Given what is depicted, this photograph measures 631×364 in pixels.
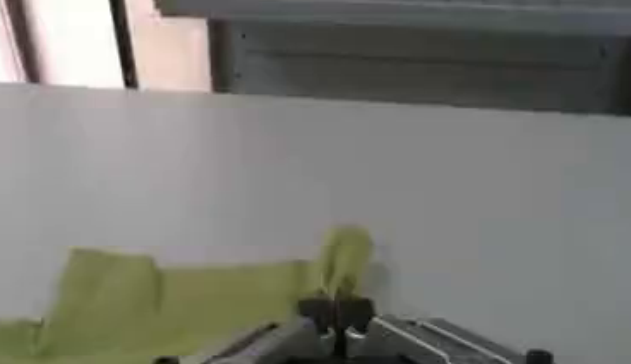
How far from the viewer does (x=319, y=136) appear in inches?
13.99

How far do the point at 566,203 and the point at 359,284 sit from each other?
126 mm

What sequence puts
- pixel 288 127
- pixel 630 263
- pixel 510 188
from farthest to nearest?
pixel 288 127 → pixel 510 188 → pixel 630 263

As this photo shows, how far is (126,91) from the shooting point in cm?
41.8

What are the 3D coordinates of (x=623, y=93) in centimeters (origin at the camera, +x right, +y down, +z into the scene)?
(67.2, -19.2, 122.8)

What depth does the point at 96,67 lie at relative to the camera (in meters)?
1.718

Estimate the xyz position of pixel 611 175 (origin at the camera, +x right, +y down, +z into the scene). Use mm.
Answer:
(166, -3, 315)

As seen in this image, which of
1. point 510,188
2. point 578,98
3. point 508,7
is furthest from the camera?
point 578,98

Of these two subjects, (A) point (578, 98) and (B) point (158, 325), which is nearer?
(B) point (158, 325)

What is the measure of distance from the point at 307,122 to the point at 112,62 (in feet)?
4.892

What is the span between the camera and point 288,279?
23.9 cm

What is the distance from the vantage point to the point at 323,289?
234 millimetres

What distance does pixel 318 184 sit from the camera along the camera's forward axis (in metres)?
0.307

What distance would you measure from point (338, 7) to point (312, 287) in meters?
0.733

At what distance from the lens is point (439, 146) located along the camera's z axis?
34.4cm

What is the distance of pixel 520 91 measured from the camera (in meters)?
1.280

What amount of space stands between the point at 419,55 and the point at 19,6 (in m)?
1.185

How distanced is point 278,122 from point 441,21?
591 mm

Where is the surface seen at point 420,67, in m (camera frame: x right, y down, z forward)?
(0.239, -0.258, 1.287)

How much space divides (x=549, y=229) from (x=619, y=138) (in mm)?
123

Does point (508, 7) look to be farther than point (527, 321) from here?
Yes

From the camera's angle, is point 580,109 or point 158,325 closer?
point 158,325

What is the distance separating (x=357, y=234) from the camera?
0.254m
